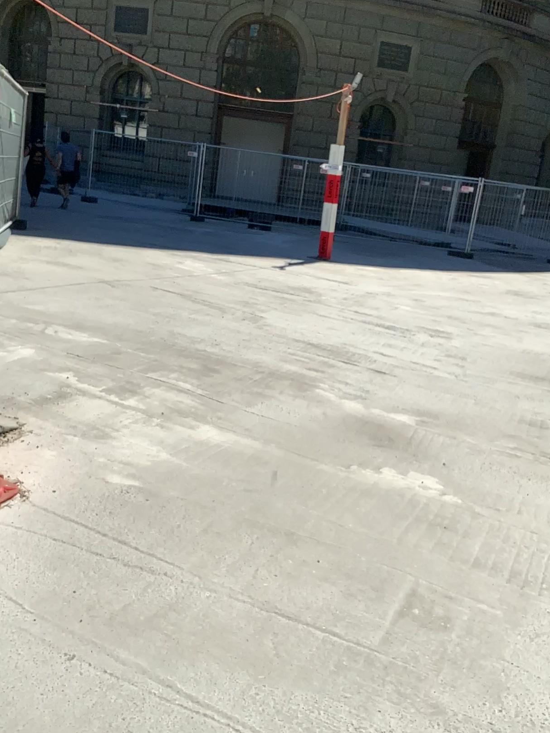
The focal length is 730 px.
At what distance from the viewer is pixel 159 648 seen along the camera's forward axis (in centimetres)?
201

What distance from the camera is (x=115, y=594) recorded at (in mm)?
2219

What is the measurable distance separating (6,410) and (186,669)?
1.92 meters

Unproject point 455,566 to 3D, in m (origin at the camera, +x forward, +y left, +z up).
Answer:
(2.59, -0.63, -0.70)

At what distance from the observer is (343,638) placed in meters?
2.14

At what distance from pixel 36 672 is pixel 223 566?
2.31 feet

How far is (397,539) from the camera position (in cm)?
273

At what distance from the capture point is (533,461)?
380 cm

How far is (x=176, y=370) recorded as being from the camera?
4520 millimetres

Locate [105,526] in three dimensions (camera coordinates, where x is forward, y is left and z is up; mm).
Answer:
(2580, 597, -561)

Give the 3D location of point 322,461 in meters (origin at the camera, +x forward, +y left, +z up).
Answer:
(3.38, -0.22, -0.44)

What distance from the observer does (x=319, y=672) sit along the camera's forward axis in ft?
6.55

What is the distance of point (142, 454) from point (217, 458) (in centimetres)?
33

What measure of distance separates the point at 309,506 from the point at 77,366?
1960mm

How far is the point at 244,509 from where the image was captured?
9.25 ft

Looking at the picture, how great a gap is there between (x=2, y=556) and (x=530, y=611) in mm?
1694

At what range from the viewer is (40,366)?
4.15 meters
